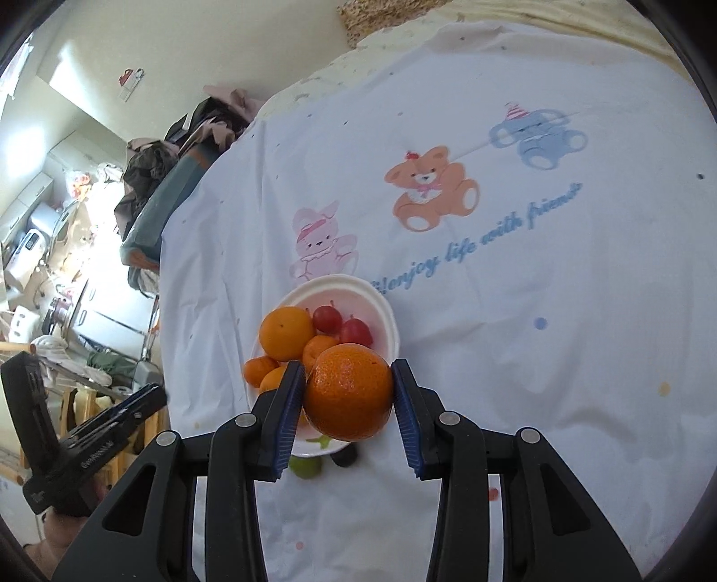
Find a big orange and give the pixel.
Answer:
(349, 394)

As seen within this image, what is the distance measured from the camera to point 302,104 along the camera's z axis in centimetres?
65.1

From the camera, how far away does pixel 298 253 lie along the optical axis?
0.393 meters

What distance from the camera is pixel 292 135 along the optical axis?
0.563 metres

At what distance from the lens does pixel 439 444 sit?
71 millimetres

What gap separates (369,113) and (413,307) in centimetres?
41.5

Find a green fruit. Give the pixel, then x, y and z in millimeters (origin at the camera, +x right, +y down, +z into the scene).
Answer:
(306, 467), at (-39, 162, 227)

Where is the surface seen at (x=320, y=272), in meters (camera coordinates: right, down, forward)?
(-0.035, -0.033, 0.355)

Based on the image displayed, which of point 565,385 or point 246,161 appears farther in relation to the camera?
point 246,161

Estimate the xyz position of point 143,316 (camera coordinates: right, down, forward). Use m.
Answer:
(-1.964, 0.181, 2.129)

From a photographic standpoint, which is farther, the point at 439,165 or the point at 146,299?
the point at 146,299

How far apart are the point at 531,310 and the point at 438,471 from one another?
0.585ft

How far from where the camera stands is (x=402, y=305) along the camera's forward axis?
0.265 metres

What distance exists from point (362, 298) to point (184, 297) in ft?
1.284

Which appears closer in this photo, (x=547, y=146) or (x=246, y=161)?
(x=547, y=146)

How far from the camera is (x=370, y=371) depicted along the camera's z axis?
10.5 cm

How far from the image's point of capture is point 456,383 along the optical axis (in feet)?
0.664

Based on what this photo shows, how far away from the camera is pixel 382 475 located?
19.9 centimetres

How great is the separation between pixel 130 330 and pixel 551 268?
9.137ft
